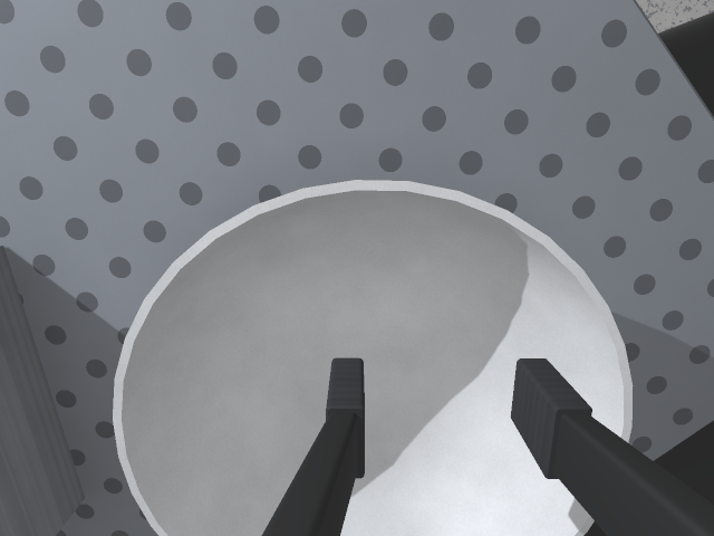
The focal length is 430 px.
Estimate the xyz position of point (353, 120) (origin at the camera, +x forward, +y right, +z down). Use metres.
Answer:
(0.169, -0.002, -0.059)

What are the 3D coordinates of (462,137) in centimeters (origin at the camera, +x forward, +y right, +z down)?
(17.1, 4.2, -5.2)

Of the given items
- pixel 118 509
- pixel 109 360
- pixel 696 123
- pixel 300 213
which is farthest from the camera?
pixel 118 509

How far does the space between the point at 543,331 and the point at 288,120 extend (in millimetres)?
130

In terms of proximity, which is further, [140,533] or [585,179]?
[140,533]

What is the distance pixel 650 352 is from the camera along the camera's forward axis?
0.196 m

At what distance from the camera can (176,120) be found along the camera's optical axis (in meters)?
0.169

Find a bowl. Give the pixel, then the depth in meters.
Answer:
(417, 335), 0.189 meters

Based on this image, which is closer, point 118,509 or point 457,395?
point 457,395

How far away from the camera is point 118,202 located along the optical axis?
0.177 metres

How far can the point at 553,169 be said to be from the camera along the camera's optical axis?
0.174 m

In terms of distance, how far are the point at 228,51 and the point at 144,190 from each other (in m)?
0.065

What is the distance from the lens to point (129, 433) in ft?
0.495

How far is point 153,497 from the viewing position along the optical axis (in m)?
0.159

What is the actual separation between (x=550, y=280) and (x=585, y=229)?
49mm

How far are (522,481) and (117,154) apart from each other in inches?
8.53

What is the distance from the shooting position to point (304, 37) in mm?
161

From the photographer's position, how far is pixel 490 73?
16.5 cm
